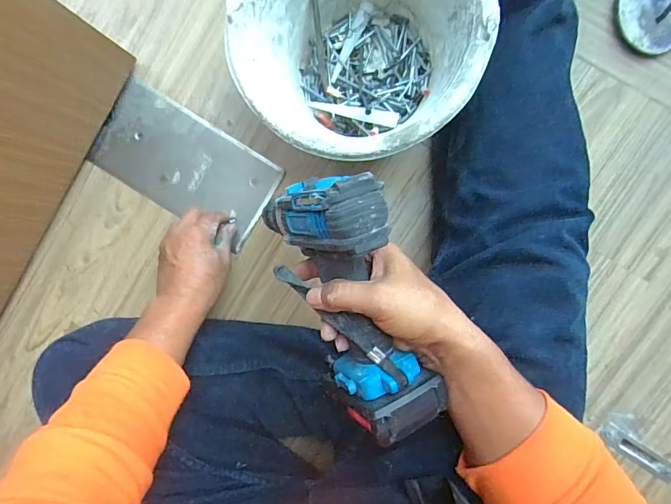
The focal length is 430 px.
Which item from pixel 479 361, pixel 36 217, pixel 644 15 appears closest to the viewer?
pixel 479 361

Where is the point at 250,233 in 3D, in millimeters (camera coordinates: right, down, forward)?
(-114, -25, 581)

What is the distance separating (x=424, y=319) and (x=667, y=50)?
0.460 m

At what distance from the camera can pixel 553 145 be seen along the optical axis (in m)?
0.432

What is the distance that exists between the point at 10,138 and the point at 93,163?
0.370ft

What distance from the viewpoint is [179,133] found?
575mm

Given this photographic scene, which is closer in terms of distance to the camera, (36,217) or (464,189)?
(464,189)

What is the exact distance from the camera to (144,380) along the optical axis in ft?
1.231

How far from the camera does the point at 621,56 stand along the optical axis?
0.521 metres

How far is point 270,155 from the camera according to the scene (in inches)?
22.82

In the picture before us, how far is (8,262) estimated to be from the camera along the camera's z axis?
57.0 cm

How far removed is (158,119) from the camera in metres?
0.577

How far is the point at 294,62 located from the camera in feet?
1.734

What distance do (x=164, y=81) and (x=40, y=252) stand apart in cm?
29.1

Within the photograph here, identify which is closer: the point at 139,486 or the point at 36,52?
the point at 139,486

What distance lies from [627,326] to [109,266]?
67.9 cm

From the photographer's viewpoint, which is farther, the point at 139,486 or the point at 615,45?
the point at 615,45

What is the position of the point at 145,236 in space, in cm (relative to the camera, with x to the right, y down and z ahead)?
(-26.0, -2.2, 59.2)

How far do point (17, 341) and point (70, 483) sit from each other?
1.404 ft

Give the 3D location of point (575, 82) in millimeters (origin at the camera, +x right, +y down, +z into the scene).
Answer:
(294, -207, 531)

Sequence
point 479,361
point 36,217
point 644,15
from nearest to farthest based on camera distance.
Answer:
1. point 479,361
2. point 644,15
3. point 36,217

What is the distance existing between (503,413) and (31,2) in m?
0.557

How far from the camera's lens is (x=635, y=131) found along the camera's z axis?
1.715 ft
